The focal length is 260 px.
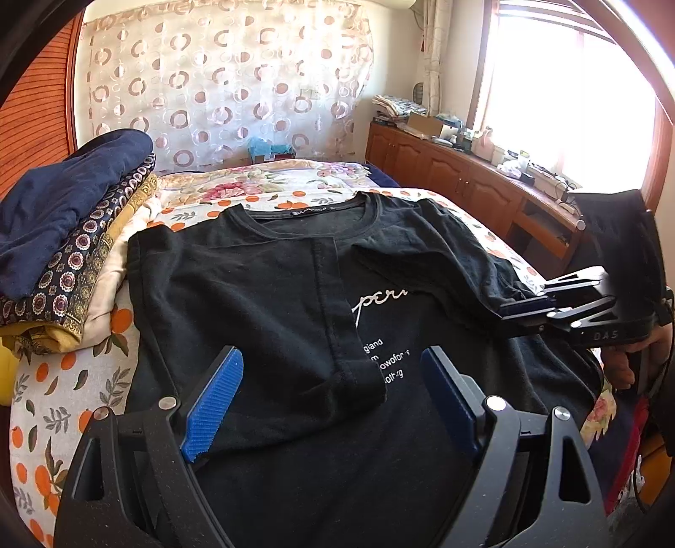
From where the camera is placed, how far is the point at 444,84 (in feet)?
4.66

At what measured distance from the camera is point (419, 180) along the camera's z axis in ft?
5.05

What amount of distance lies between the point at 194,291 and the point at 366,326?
0.14m

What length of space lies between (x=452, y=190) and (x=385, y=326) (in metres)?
1.42

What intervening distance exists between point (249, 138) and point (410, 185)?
3.941 ft

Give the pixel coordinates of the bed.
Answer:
[76,380]

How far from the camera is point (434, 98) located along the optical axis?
58.28 inches

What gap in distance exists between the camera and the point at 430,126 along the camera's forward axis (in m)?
1.39

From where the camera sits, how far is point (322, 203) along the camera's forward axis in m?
0.35

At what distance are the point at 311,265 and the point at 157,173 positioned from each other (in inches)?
76.75

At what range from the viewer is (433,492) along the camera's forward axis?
10.1 cm

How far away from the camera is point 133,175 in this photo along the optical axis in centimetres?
21.5

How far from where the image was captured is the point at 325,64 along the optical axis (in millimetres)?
1385

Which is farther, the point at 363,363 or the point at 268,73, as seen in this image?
the point at 268,73

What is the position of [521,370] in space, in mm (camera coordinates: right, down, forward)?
(156, 71, 165)

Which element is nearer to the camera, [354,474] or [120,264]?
[354,474]

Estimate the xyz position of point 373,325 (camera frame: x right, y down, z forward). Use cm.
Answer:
(3.1, 3.1, 19.4)

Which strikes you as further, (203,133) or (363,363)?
(203,133)
